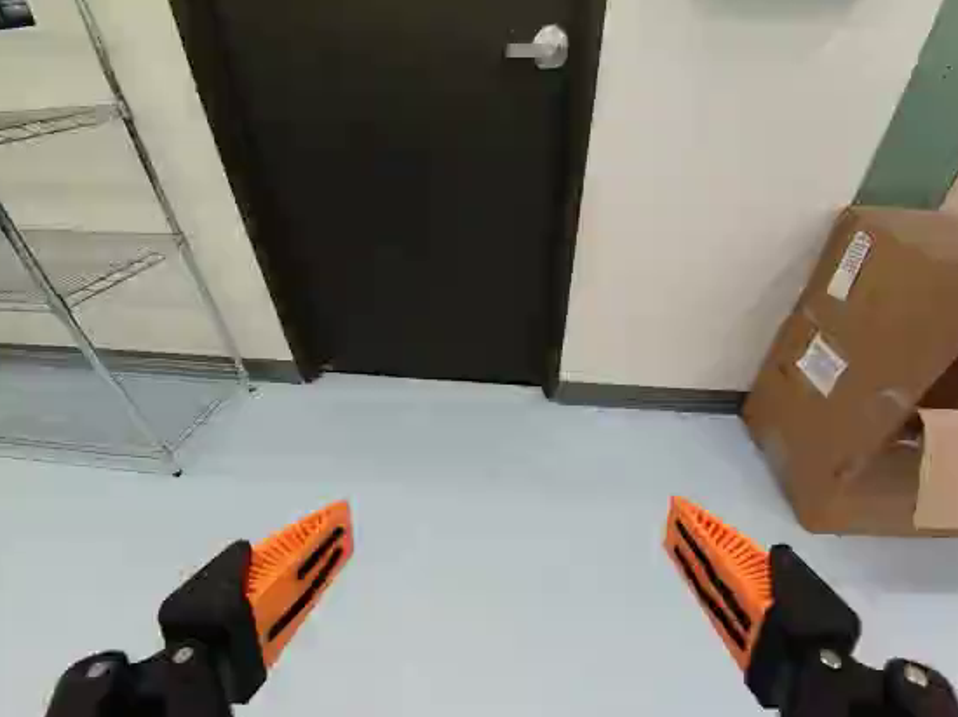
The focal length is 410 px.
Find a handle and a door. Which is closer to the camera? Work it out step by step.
Handle: at (542, 47), depth: about 94.7 cm
Door: at (391, 174), depth: about 117.7 cm
Comparison: 94.7 < 117.7
Closer to the camera: handle
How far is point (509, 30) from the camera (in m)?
0.95
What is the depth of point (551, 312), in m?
1.36
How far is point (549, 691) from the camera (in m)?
0.82
